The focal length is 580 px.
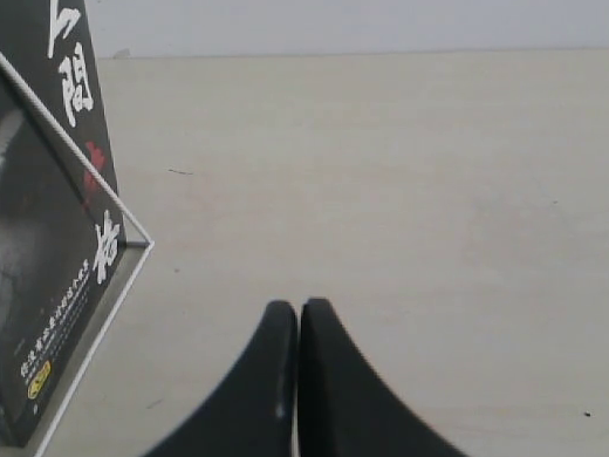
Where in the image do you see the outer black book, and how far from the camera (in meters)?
[35, 224], 0.278 meters

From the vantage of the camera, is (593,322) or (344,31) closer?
(593,322)

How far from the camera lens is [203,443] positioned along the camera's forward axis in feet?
0.230

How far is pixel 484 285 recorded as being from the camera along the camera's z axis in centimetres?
36.6

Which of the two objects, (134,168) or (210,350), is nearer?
(210,350)

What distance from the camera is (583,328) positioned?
0.337 meters

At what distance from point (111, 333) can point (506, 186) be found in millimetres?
303

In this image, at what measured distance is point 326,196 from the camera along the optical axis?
17.50 inches

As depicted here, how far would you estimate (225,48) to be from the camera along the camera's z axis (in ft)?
2.173

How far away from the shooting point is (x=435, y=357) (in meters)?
0.324

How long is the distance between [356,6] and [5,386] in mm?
521

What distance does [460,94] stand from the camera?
0.574 m

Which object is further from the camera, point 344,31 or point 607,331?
point 344,31

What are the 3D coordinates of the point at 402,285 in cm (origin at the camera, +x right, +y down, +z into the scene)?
(6.2, 3.6, 36.8)

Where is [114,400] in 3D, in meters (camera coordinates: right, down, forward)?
(-0.099, 0.089, 0.309)

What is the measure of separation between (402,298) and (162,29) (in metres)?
0.458

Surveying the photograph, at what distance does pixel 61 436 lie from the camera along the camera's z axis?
0.294 m

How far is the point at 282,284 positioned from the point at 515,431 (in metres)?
0.156
